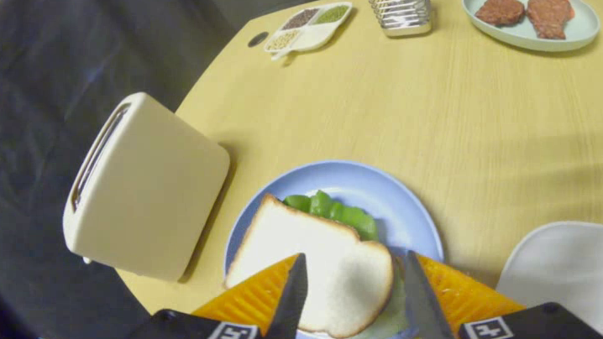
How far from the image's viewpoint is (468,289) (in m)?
0.091

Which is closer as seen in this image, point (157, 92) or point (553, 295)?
point (553, 295)

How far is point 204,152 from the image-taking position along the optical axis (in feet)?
1.079

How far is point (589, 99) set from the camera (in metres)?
0.155

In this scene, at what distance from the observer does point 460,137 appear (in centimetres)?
23.0

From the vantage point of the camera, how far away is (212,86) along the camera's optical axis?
563mm

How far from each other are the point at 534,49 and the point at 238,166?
1.384 feet

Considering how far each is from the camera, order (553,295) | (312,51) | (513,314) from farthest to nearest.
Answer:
(312,51) → (553,295) → (513,314)

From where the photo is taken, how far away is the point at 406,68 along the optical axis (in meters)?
0.305

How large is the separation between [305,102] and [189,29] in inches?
26.07

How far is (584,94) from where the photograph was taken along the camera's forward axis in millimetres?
160

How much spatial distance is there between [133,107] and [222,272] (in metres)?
0.229

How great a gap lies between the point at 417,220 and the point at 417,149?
8.8 centimetres

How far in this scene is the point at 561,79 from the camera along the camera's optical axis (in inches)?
7.14

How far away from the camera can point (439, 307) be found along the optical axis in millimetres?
81

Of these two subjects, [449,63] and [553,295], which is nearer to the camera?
[553,295]

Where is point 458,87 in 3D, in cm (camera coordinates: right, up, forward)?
(17.0, 10.4, 25.4)

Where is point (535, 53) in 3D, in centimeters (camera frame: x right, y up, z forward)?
(27.1, 16.0, 21.1)

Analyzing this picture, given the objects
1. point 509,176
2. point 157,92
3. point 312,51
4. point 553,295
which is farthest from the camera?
point 157,92

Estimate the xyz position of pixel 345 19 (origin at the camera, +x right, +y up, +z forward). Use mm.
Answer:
(68, 316, 434)

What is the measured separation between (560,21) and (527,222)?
0.315m

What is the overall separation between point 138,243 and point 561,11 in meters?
0.647
